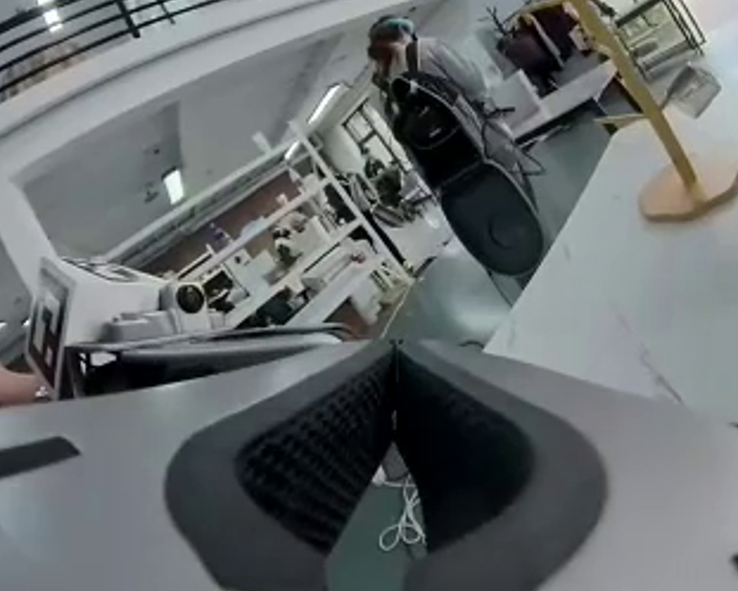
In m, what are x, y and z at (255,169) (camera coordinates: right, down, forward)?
(-0.942, -0.968, 2.721)

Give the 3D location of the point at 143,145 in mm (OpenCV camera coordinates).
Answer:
(-2284, -1318, 3058)

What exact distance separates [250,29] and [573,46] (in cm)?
349.3

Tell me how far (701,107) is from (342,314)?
3072 millimetres

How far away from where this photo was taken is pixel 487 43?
3.503 meters

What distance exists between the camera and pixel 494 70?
363.2cm

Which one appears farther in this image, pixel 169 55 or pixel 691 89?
pixel 169 55

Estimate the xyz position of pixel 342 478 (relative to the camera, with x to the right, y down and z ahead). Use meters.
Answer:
(-0.008, 0.052, 0.104)

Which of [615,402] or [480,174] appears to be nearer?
[615,402]

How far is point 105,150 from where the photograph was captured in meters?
2.728

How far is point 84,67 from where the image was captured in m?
1.855

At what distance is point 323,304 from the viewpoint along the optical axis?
3155 mm

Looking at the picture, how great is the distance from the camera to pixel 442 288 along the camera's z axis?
2.773 m

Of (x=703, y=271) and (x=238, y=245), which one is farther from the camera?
(x=238, y=245)

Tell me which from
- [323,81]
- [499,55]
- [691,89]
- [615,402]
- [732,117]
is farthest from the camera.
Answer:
[323,81]

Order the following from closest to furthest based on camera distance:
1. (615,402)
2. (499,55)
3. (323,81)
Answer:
(615,402), (499,55), (323,81)

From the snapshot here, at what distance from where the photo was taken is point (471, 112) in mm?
1185

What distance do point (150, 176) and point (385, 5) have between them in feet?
10.786

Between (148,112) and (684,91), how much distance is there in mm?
3073

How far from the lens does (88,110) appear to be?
196.3 cm

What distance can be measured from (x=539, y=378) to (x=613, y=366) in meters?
0.306

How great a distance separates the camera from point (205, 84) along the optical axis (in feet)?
7.878

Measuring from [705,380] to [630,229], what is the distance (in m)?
0.275
